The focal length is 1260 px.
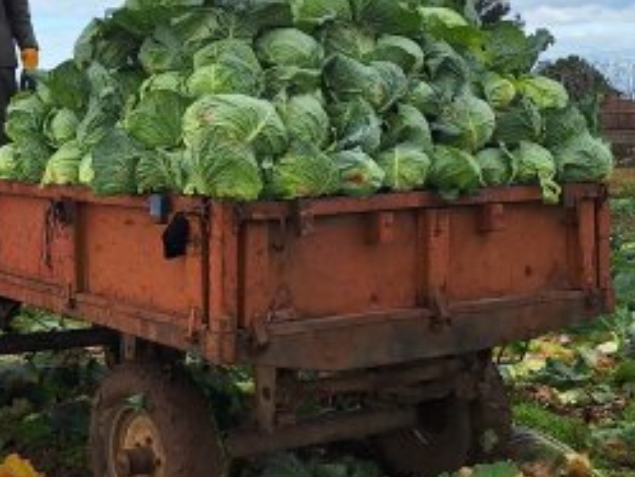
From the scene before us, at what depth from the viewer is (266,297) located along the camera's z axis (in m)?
4.60

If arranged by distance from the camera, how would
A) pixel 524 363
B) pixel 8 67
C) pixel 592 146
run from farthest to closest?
pixel 524 363 > pixel 8 67 > pixel 592 146

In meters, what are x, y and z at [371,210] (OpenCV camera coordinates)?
(0.20, -0.11, 4.84)

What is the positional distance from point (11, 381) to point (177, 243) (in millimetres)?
3768

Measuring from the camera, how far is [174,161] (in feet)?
15.7

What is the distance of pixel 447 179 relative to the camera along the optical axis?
5.10 meters

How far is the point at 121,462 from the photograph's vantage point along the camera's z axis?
17.6 ft

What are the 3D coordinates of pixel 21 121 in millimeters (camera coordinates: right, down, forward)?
(-1435, -566, 5992)

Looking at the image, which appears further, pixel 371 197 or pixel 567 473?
pixel 567 473

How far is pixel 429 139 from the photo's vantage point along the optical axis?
518 centimetres

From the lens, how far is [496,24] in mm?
6030

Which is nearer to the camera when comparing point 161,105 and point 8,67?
point 161,105

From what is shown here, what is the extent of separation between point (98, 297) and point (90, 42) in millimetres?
1256

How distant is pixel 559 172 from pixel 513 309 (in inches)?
25.6

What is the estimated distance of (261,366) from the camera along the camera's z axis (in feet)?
15.6

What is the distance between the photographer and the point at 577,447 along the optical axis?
284 inches

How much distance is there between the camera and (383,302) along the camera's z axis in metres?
5.05

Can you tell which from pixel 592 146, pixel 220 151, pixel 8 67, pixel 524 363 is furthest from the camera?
pixel 524 363

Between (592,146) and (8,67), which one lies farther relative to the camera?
(8,67)

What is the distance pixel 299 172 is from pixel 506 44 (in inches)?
70.3

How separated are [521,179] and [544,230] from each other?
11.4 inches

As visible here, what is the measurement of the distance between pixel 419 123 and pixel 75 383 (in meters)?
3.82

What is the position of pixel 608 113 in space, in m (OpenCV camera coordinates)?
(8.68, -3.83, 39.57)
